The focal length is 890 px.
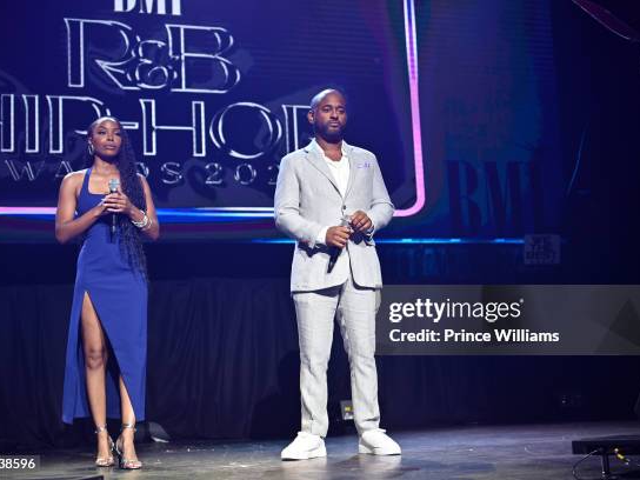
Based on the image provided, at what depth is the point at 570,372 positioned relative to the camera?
19.2 feet

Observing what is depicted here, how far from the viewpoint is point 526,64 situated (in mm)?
5964

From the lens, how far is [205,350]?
525cm

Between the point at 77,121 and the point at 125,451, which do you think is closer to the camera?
the point at 125,451

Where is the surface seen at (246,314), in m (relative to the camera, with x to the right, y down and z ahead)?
(-0.44, 0.45, 5.33)

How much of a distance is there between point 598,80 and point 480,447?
3026 millimetres

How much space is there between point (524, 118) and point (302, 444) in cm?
302

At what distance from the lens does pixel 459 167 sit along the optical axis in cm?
579

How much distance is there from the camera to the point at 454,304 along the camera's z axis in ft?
18.6

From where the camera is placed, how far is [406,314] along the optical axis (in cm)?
562

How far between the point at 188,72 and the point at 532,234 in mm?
2427

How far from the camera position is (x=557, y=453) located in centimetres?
393

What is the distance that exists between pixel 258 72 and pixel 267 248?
1076 millimetres

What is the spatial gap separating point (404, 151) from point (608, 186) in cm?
151

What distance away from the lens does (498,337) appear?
5.73 metres

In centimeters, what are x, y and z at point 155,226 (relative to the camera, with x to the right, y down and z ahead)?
(-75, -6, 405)

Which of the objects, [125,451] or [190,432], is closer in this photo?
[125,451]

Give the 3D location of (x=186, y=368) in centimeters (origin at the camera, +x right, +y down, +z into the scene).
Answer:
(-78, 75, 520)

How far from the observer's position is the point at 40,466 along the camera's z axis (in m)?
4.03

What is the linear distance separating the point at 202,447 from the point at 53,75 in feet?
7.37
